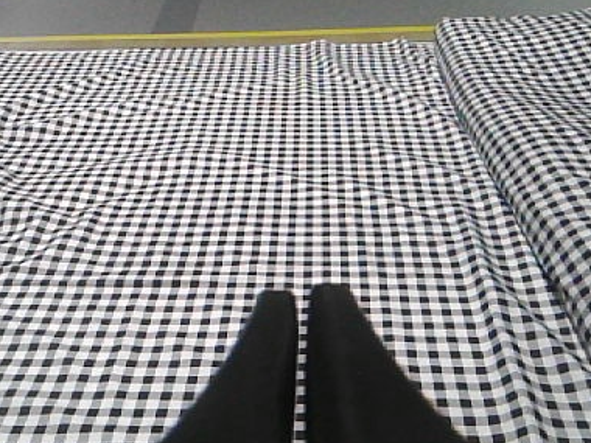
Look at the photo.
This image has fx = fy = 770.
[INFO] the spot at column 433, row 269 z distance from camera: 877 mm
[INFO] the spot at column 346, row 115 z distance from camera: 1224 mm
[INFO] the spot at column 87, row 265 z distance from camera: 911 mm
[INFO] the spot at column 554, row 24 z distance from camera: 1318 mm
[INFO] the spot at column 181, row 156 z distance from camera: 1132 mm
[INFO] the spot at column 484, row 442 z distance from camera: 674 mm
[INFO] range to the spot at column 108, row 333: 808 mm
